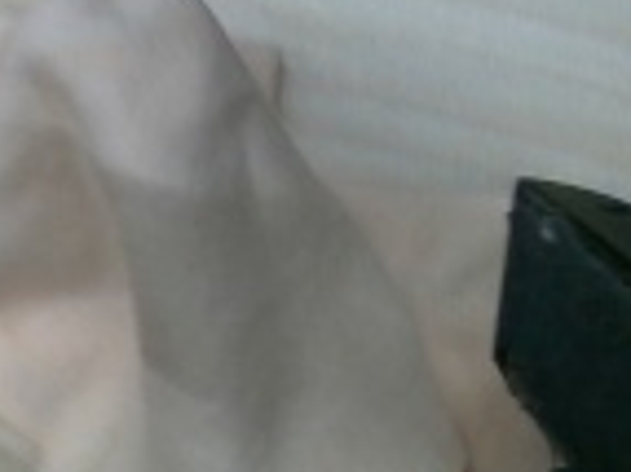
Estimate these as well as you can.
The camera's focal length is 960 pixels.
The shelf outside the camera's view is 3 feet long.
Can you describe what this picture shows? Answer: It is a blurry close-up of a long, greyish, soft-looking shape over a peach and pale background, with a dark angular object at the right edge.
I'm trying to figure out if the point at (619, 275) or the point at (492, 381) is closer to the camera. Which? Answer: The point at (619, 275)
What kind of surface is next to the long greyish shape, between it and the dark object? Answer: A peach-coloured surface
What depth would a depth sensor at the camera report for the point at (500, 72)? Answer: 0.186 m
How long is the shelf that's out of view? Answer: 3 feet
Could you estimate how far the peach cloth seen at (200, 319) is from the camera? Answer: 0.161 m
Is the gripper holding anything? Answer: Nothing that can be seen
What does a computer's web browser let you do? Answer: View websites
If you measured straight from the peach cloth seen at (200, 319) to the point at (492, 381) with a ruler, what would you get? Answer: 0.052 m
